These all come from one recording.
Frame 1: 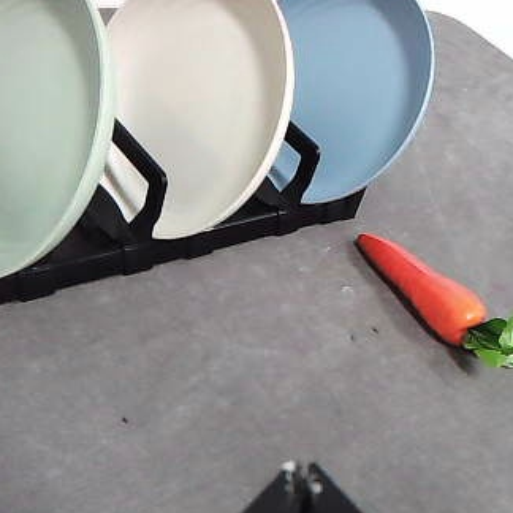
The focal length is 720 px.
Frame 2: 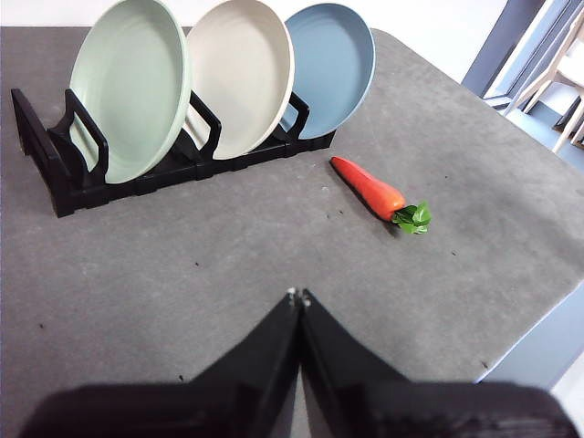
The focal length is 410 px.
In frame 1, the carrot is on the right.
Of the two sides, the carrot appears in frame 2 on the right.
